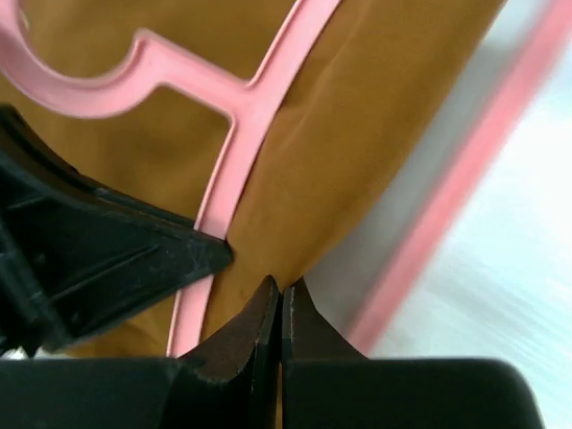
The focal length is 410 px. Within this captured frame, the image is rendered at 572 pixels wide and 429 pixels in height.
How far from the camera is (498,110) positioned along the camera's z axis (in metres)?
0.197

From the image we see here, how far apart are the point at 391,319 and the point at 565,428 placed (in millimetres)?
89

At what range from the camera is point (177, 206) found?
24.5cm

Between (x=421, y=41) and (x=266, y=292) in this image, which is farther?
(x=421, y=41)

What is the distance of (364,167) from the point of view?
17.1 centimetres

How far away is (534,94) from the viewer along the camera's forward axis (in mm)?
190

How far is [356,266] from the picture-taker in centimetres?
22.8

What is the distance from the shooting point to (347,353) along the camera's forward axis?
3.15 inches

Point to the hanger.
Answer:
(244, 118)

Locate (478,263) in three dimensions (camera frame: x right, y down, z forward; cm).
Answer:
(9.4, 2.4, 19.7)

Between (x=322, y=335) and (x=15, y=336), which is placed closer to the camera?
(x=322, y=335)

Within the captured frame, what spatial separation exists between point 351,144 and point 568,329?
127mm

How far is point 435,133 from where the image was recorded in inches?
8.31

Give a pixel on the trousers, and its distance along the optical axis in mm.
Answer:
[383, 102], 167 mm

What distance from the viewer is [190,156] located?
0.246 metres

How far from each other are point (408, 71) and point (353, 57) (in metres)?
0.024

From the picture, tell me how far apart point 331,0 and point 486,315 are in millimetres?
165

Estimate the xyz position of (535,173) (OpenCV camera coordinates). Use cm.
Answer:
(11.7, -1.9, 18.8)

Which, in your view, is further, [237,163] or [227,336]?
[237,163]
